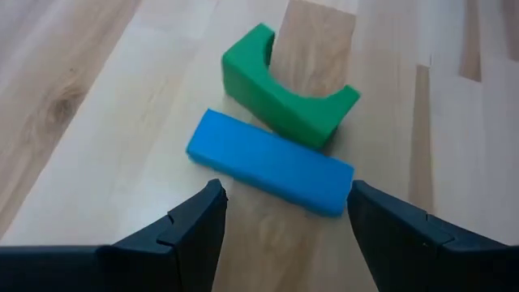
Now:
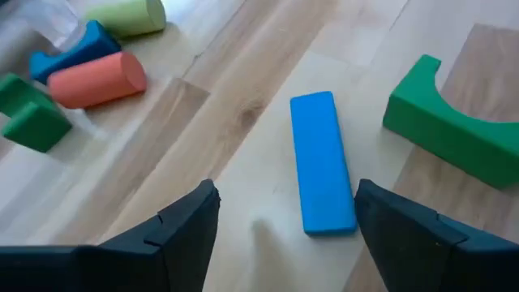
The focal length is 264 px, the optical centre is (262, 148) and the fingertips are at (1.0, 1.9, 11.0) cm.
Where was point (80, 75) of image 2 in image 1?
out of view
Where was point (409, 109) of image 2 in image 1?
[242, 77]
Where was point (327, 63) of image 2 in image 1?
[157, 35]
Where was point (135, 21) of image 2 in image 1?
out of view
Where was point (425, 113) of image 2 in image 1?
[255, 81]
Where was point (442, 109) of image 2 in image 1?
[268, 83]
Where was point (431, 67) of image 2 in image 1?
[264, 38]
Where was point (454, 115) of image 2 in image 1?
[277, 90]
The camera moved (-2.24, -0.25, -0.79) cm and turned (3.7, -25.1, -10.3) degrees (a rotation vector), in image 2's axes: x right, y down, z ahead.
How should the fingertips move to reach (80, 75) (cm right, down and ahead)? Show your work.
In image 1: out of view, so can't triangulate
Depth by eye ≈ 18.8 cm
Right of the camera ≈ -13.1 cm
Down from the camera ≈ -5.3 cm
Offset = (right, down, depth) - fingertips = (-13.1, -5.3, 18.8) - (1.0, 1.9, 11.0) = (-14.1, -7.2, 7.8) cm
Is that point where the fingertips would close? no
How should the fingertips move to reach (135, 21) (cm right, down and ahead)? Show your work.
In image 1: out of view, so can't triangulate
Depth by eye ≈ 21.8 cm
Right of the camera ≈ -10.6 cm
Down from the camera ≈ -10.6 cm
Offset = (right, down, depth) - fingertips = (-10.6, -10.6, 21.8) - (1.0, 1.9, 11.0) = (-11.6, -12.5, 10.8) cm
Is that point where the fingertips would close? no
